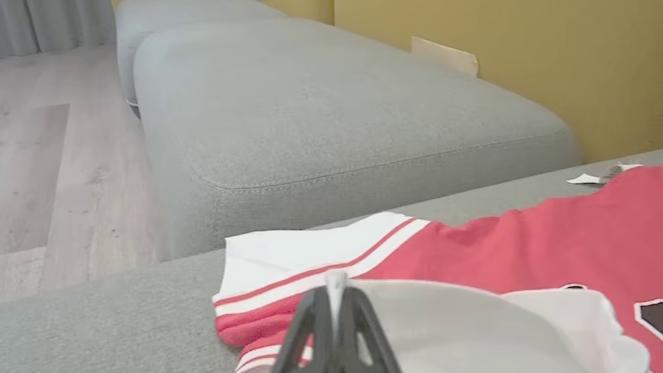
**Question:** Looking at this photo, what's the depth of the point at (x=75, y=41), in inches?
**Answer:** The point at (x=75, y=41) sits about 131.3 in away.

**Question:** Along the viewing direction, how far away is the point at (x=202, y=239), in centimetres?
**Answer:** 54.6 cm, roughly.

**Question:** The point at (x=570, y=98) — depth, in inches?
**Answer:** Roughly 30.0 in.

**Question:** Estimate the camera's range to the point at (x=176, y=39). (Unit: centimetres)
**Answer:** 121.1 cm from the camera.

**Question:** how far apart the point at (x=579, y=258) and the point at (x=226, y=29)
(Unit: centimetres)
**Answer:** They're about 112.2 cm apart.

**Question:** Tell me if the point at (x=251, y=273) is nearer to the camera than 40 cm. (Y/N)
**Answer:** Y

